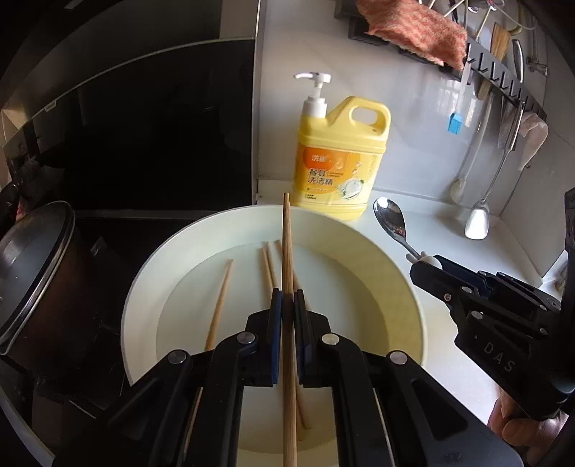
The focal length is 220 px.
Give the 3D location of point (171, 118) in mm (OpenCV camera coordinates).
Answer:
(-170, -180, 255)

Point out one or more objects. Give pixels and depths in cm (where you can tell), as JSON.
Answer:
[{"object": "spoon", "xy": [389, 219], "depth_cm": 18.2}, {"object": "black lidded pot", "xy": [32, 262]}, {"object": "long wooden chopstick", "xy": [286, 244], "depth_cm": 16.0}, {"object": "round white bowl", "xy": [151, 287], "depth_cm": 20.1}, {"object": "yellow dish-soap bottle", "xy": [340, 161], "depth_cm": 30.4}]

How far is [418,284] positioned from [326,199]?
0.783 ft

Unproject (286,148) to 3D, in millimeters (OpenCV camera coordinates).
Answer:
(-2, -169, 383)

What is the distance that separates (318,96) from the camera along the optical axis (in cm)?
25.7

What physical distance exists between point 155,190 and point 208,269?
0.202 m

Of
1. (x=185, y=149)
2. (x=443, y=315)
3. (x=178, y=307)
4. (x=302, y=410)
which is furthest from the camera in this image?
(x=185, y=149)

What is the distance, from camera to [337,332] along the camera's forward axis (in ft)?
0.735

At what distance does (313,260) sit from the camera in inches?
11.59

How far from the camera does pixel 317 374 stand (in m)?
0.064

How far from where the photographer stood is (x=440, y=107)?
297 mm

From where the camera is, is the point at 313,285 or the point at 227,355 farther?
the point at 313,285

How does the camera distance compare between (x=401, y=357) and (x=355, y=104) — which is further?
(x=355, y=104)

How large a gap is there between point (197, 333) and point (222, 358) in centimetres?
17.1

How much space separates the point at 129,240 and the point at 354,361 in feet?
1.339

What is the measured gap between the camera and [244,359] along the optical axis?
0.069 m

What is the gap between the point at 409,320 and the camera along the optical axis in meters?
0.193

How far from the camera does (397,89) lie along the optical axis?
0.288 m
